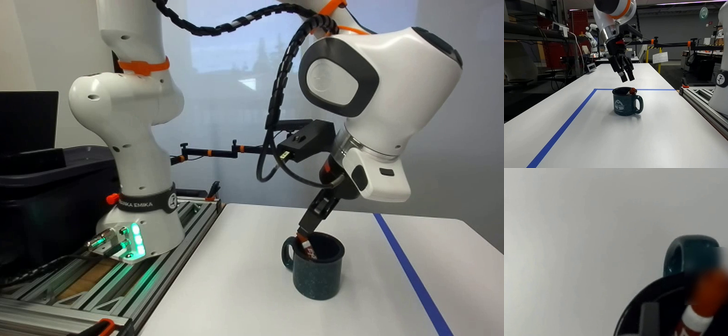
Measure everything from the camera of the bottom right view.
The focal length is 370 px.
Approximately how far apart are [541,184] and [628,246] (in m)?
0.09

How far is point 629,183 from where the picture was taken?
0.32 m

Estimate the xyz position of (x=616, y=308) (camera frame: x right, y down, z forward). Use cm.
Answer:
(0.0, 4.5, 29.1)

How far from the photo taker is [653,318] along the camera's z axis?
0.470 feet

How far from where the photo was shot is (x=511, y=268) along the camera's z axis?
0.29 meters

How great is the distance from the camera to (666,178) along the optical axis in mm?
318

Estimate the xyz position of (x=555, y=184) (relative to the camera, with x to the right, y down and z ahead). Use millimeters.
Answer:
(-48, -54, 310)

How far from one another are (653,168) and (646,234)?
5.9cm

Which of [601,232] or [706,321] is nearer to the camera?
[706,321]

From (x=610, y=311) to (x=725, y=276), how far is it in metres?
0.12

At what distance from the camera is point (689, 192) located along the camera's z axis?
31.7 cm

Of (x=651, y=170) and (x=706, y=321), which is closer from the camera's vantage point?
(x=706, y=321)

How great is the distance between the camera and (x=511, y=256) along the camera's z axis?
0.29 m

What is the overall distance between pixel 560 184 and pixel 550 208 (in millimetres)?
22

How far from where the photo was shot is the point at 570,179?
31.2cm

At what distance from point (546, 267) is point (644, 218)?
8.9cm

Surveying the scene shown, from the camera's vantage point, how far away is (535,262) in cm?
29.5

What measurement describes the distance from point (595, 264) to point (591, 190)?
0.06 m

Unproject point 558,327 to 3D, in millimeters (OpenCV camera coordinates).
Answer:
(-44, 59, 285)

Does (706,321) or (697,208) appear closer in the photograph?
(706,321)

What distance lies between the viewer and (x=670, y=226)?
309 mm
